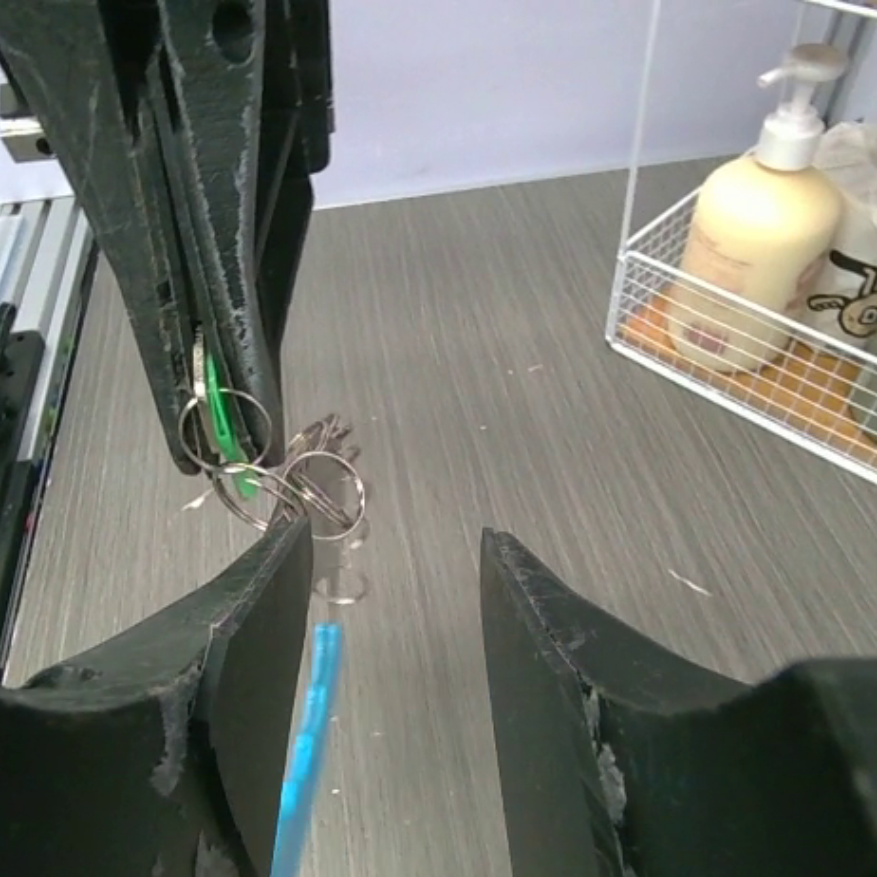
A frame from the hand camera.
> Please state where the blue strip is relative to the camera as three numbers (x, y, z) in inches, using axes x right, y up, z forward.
(-1.9, -5.9, 13.6)
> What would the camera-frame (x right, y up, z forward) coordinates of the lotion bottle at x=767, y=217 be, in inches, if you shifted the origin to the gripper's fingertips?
(8.0, 5.9, 10.1)
